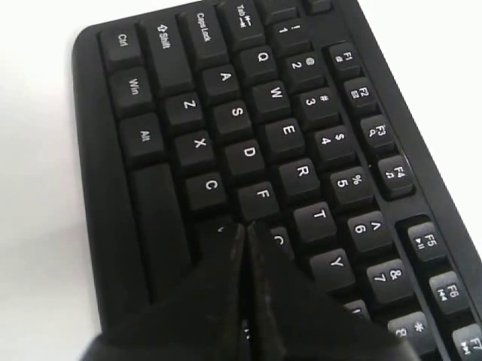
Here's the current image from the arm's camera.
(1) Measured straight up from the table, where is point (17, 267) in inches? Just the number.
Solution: 0.0
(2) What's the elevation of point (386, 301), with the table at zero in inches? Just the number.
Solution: 0.8
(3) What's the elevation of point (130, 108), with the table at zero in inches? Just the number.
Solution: 0.6
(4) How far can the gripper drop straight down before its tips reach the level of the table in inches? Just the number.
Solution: 1.5
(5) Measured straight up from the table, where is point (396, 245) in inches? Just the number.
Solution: 0.7
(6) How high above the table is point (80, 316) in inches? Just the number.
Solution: 0.0
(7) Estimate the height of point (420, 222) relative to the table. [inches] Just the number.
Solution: 0.8
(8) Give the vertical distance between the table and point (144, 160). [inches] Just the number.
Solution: 0.6
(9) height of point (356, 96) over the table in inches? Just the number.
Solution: 0.8
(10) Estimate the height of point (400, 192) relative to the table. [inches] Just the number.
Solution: 0.7
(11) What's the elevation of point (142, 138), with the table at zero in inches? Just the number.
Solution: 0.7
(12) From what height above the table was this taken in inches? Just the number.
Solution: 6.4
